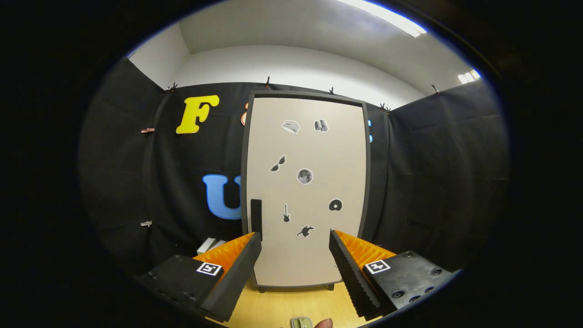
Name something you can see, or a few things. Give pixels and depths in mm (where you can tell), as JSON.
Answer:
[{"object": "beige cabinet", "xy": [305, 191], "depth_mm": 386}, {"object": "wooden tabletop", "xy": [291, 305]}]

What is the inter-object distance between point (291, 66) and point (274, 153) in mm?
1175

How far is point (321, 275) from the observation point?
403mm

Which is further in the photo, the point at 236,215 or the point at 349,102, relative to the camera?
the point at 236,215

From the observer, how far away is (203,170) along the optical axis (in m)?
0.767

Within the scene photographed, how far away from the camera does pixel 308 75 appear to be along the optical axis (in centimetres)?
104.2

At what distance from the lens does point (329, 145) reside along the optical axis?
392 millimetres

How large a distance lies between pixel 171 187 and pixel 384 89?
7.235 ft

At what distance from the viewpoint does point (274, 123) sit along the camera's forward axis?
37.5 centimetres

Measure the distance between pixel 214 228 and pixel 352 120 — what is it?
96.5 cm

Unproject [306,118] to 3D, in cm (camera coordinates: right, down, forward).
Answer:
(3.1, -16.1, 38.5)

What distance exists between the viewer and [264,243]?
379mm

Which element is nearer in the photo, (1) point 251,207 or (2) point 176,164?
(1) point 251,207

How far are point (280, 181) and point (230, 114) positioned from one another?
707 mm

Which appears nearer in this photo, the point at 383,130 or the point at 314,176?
the point at 314,176

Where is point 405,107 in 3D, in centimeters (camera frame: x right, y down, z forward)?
(80.0, -52.1, 77.8)

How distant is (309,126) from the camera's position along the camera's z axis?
386 millimetres

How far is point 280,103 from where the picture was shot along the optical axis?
14.84 inches
